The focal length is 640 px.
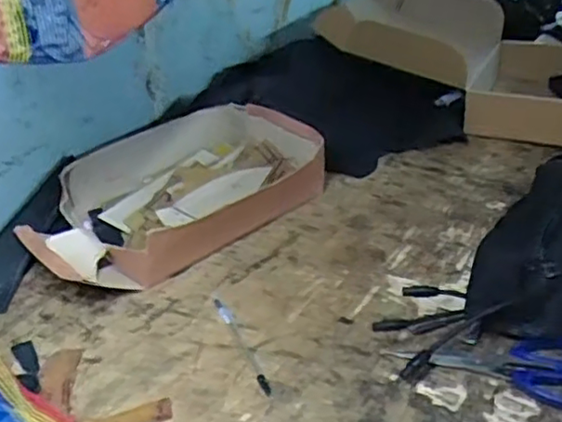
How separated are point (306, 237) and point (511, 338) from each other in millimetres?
267

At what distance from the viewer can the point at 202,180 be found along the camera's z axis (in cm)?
78.1

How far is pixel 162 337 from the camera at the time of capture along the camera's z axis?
0.635 metres

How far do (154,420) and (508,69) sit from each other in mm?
812

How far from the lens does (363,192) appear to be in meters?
0.849

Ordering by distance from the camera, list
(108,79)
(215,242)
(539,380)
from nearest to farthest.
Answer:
(539,380) < (215,242) < (108,79)

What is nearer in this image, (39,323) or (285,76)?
(39,323)

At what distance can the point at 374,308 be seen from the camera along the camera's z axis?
65.8cm

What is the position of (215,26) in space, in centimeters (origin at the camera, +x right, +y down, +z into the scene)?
(-9.9, -28.2, 98.2)

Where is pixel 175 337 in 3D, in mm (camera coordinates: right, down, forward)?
(-104, 125, 633)

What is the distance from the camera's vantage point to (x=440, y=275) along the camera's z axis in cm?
69.9

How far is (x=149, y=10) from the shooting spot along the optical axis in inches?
23.94

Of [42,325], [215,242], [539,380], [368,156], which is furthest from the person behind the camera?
[368,156]

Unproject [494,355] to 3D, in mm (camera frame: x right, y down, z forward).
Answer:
(193, 131, 572)

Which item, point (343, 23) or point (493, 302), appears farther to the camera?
point (343, 23)

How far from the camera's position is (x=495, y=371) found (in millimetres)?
564

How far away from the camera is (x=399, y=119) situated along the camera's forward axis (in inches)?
39.19

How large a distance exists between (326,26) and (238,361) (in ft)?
1.987

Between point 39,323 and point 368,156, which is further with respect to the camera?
point 368,156

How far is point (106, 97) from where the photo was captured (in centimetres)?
82.2

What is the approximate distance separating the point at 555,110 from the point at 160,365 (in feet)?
2.123

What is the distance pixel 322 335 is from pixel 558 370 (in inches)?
8.51

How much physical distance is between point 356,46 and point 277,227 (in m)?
0.374
